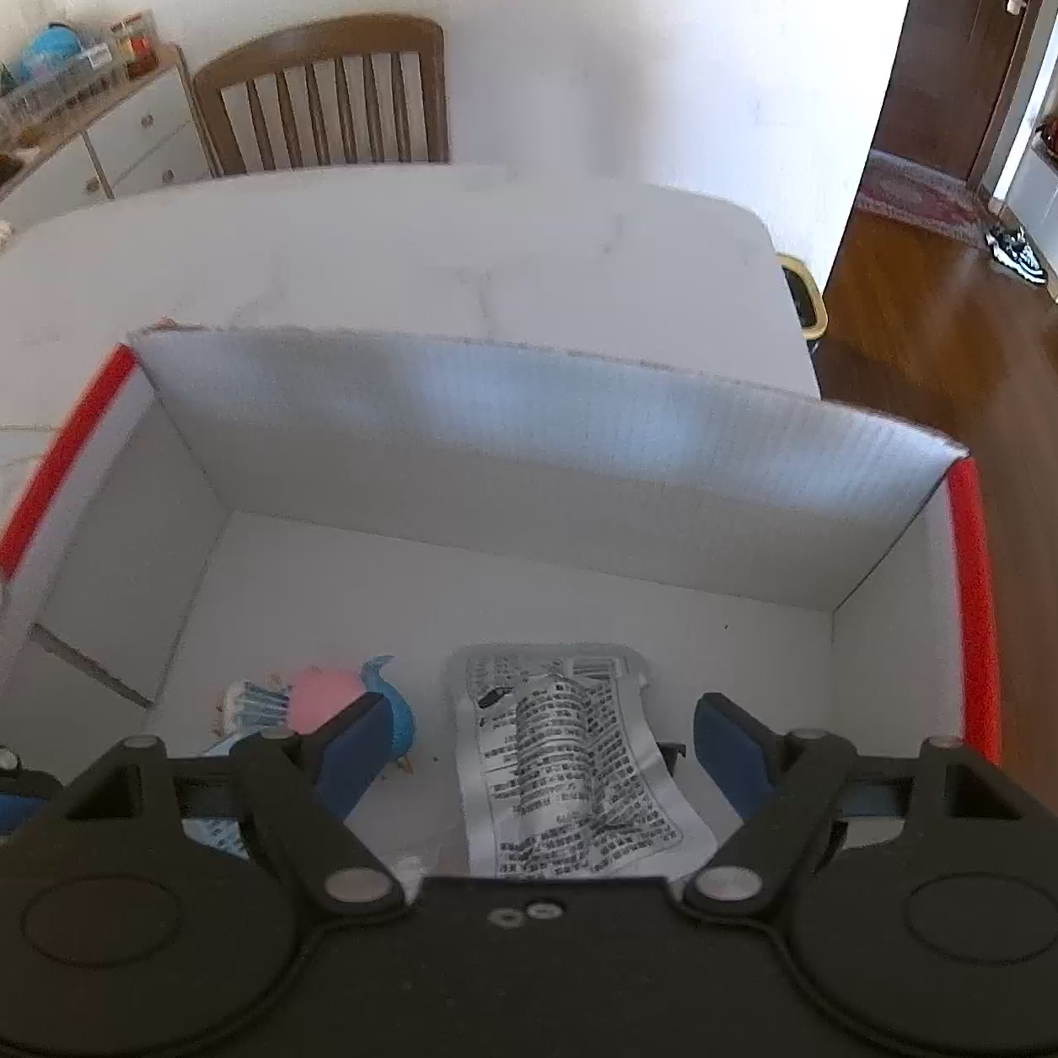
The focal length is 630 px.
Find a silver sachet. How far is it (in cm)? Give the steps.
Location: (560, 765)
Opposite edges: (458, 775), (661, 750)
Size in the image = √((661 − 458)² + (775 − 750)²) = 205 px
Physical size ≈ 5.9 cm
Depth = focal length × physical size ÷ size in the image = 630 × 5.9 ÷ 205 = 18.1 cm
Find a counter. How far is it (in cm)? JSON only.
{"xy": [390, 243], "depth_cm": 34.4}
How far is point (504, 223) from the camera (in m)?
0.35
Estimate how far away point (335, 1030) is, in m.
0.04
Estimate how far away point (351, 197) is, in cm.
37.3
